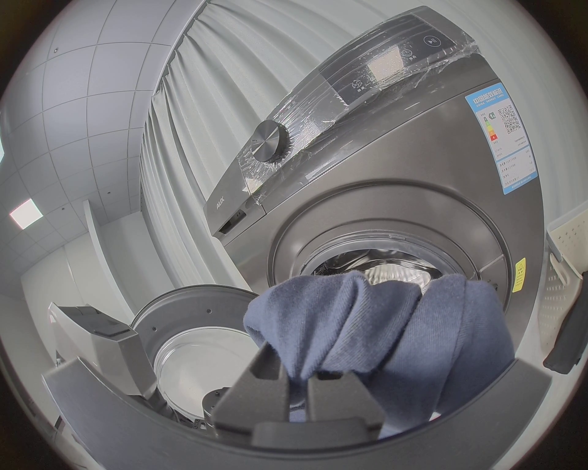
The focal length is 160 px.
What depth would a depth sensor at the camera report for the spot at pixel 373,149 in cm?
Close to 14.9cm.
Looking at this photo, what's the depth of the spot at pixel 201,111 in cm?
Looks like 80.8cm.
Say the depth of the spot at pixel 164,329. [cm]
Roughly 23.5cm.
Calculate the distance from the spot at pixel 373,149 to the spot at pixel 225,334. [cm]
~39.6cm
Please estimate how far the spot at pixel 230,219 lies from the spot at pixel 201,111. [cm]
It comes to 105.8cm.
